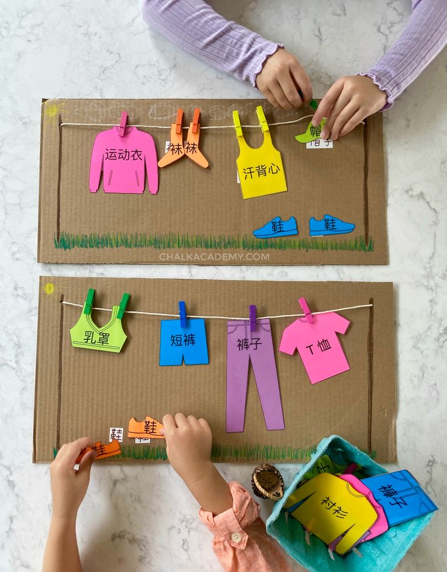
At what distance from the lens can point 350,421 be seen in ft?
2.57

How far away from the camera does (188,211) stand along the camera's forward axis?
0.80m

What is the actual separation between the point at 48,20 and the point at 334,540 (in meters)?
1.02

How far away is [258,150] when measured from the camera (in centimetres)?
80

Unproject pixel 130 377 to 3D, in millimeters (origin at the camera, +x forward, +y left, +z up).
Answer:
(787, 159, -157)

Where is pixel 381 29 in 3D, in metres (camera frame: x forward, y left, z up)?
(0.82, -0.28, 0.46)

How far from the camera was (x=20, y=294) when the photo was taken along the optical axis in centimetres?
81

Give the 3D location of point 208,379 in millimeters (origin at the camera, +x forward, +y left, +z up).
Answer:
(784, 25, -160)

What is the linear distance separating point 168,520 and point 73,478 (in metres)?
0.18

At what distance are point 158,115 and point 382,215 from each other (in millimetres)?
434

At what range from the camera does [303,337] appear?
0.78 m

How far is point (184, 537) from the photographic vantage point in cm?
78

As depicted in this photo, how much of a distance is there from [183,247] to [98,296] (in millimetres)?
170

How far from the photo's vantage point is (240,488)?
2.43 feet

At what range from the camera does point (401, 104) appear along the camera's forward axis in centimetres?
82

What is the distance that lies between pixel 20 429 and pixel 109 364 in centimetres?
19

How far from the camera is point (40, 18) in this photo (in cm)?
84

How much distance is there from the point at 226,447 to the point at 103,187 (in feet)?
1.64
